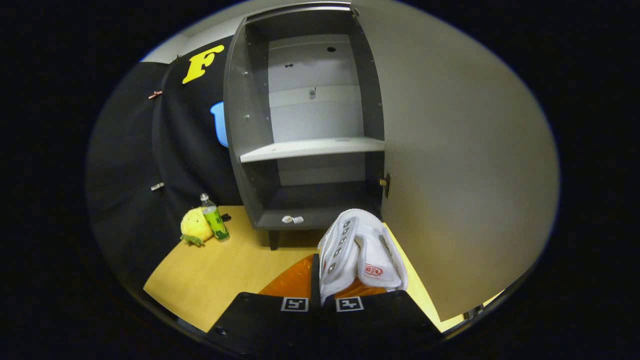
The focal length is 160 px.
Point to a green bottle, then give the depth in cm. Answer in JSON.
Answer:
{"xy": [215, 217], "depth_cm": 45.1}

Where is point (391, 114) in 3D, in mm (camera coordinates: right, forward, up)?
(134, 276, 163)

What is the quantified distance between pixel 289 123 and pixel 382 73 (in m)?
0.398

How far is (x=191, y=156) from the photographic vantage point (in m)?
0.604

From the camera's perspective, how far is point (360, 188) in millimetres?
574

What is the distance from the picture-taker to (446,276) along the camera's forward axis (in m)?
0.144

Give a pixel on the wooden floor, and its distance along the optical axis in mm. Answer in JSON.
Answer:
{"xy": [220, 275], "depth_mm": 338}

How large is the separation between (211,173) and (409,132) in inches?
31.99

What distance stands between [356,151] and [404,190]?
141 millimetres

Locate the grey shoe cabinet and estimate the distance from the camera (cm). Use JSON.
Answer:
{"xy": [250, 150], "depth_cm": 39.5}

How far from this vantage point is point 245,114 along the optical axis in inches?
13.91

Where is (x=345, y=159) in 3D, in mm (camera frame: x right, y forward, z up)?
(83, 617, 118)

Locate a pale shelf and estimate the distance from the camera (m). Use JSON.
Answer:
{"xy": [312, 148], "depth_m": 0.340}

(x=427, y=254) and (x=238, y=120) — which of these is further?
(x=238, y=120)

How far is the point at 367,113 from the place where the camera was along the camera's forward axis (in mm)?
477

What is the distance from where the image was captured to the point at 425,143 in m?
0.197

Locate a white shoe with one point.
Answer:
(357, 250)

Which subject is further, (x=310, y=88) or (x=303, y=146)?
(x=310, y=88)

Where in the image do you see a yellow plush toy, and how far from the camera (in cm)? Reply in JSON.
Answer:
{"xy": [195, 226], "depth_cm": 43.4}

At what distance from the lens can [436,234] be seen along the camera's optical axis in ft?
0.601

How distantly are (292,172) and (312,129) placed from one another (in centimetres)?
20.6

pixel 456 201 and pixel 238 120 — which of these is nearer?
pixel 456 201

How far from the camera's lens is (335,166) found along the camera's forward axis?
0.630m
